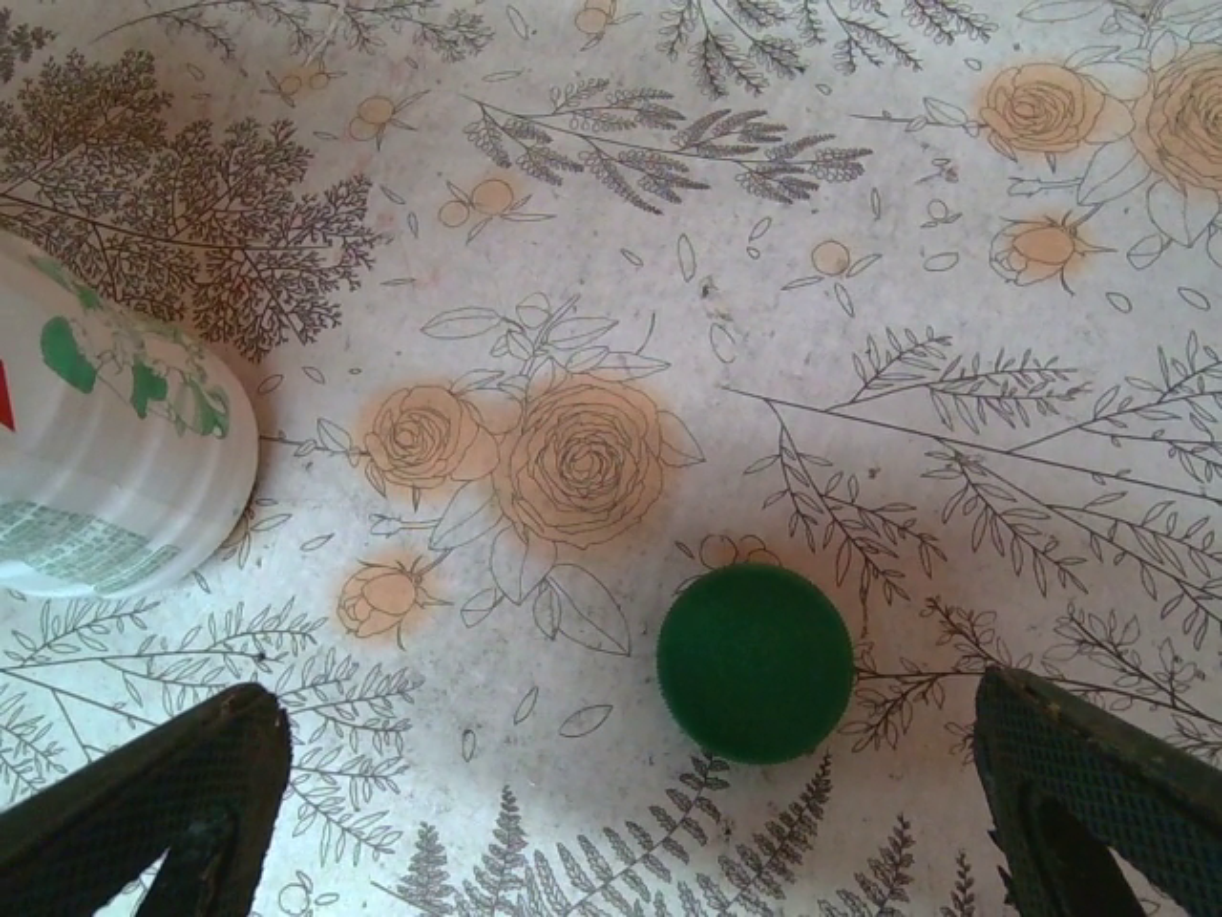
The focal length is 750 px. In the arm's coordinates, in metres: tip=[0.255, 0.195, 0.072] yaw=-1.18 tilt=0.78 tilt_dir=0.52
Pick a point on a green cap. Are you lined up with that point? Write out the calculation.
Green cap: pixel (753, 644)
Spot straight below the gripper: (663, 708)
Offset right in the picture ≈ 0.018 m
Offset up in the picture ≈ 0.012 m
Picture right, in the arm's axes = (cos(yaw), sin(yaw)) = (cos(-1.18), sin(-1.18)) = (0.381, -0.925)
Picture up, in the arm's axes = (-sin(yaw), cos(yaw)) = (0.925, 0.381)
Move = offset right × picture right + offset up × picture up = 0.018 × (0.381, -0.925) + 0.012 × (0.925, 0.381) = (0.018, -0.012) m
New position = tip + move = (0.255, 0.195) + (0.018, -0.012) = (0.273, 0.183) m
Length of the move = √(0.018² + (-0.012)²) = 0.022 m
Lined up (within 0.02 m)? 0.022 ≥ 0.02, so no
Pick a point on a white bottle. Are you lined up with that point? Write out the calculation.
White bottle: pixel (128, 434)
Spot straight below the gripper: (663, 708)
Offset right in the picture ≈ -0.102 m
Offset up in the picture ≈ 0.053 m
Picture right, in the arm's axes = (cos(yaw), sin(yaw)) = (cos(-1.18), sin(-1.18)) = (0.381, -0.925)
Picture up, in the arm's axes = (-sin(yaw), cos(yaw)) = (0.925, 0.381)
Move = offset right × picture right + offset up × picture up = -0.102 × (0.381, -0.925) + 0.053 × (0.925, 0.381) = (0.010, 0.115) m
New position = tip + move = (0.255, 0.195) + (0.010, 0.115) = (0.265, 0.310) m
Length of the move = √(0.010² + 0.115²) = 0.115 m
Lined up (within 0.02 m)? 0.115 ≥ 0.02, so no
